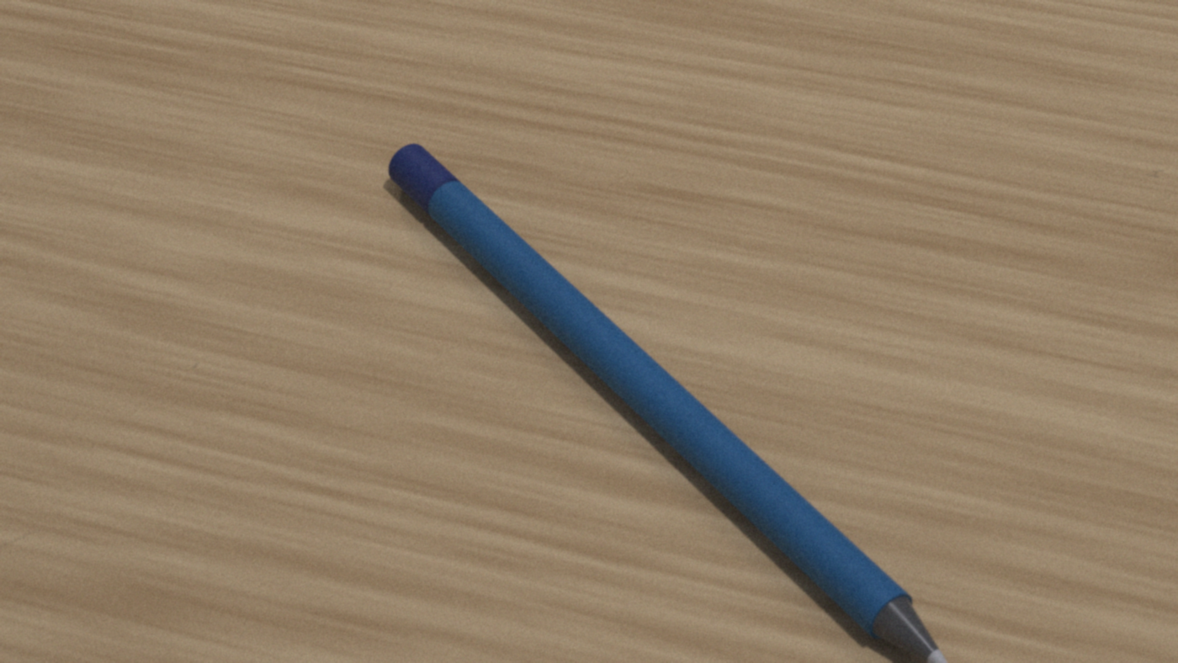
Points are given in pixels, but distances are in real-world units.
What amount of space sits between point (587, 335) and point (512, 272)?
0.020 meters

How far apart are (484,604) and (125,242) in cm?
10.3

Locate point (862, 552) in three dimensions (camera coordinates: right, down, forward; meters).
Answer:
(0.038, 0.031, 0.312)

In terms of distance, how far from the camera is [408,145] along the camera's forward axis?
381mm

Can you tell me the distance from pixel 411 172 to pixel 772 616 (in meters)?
0.108

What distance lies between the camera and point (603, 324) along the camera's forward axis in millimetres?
347

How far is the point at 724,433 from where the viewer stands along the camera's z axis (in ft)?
1.078

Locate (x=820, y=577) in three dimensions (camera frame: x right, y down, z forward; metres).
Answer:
(0.032, 0.034, 0.311)

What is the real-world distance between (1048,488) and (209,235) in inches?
5.75

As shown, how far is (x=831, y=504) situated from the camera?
328mm

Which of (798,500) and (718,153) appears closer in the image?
(798,500)

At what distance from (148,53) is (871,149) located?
0.136 meters

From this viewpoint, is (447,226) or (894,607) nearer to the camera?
(894,607)

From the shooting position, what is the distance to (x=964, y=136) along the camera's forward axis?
0.391m

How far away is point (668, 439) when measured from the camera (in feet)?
1.094

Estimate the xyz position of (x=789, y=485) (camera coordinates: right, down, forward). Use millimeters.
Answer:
(29, 22, 322)

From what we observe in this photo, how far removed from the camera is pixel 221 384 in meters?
0.350

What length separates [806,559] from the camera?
0.313 m

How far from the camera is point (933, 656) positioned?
30.1cm

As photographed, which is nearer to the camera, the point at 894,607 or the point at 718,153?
the point at 894,607
